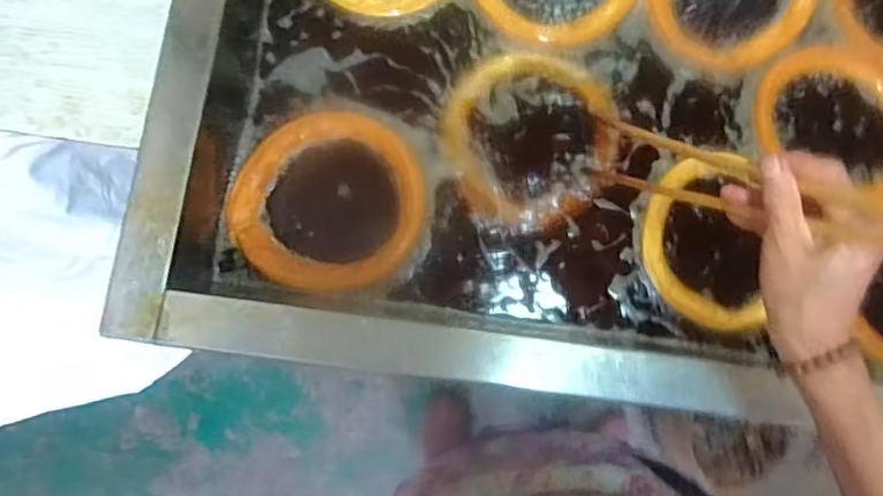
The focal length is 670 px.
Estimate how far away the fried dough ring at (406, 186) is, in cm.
62.2
